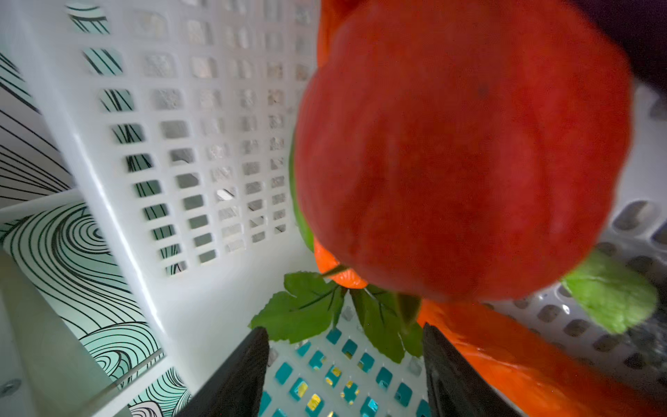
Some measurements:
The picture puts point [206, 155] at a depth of 10.1 centimetres.
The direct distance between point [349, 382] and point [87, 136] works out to 13.8 centimetres.
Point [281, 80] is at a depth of 10.8 centimetres.
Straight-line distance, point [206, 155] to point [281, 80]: 4.6 centimetres.
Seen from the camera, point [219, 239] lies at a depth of 12.3 centimetres.
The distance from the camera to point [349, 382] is 11.3 centimetres.
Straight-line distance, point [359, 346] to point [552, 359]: 8.1 centimetres.
